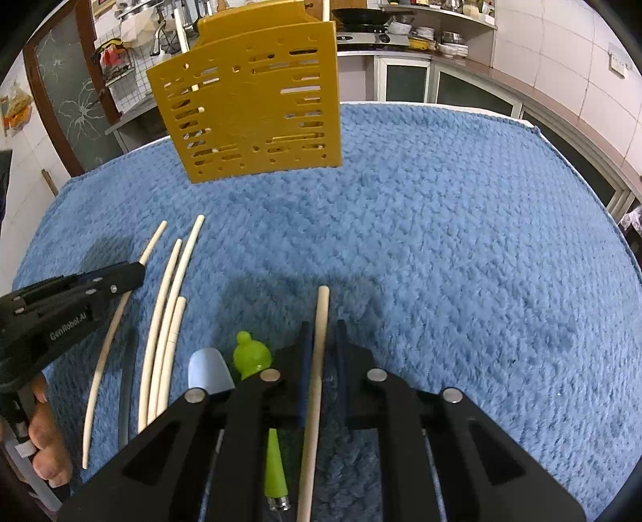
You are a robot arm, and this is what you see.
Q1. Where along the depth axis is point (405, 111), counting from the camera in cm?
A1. roughly 25.7 centimetres

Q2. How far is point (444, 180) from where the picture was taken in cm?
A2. roughly 19.3 centimetres

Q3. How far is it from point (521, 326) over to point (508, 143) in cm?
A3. roughly 28.3 centimetres

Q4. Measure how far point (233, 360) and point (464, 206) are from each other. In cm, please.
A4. roughly 19.6 centimetres

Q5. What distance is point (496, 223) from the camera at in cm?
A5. roughly 16.1 centimetres

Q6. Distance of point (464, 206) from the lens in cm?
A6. roughly 17.3 centimetres

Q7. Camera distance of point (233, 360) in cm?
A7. roughly 11.1 centimetres

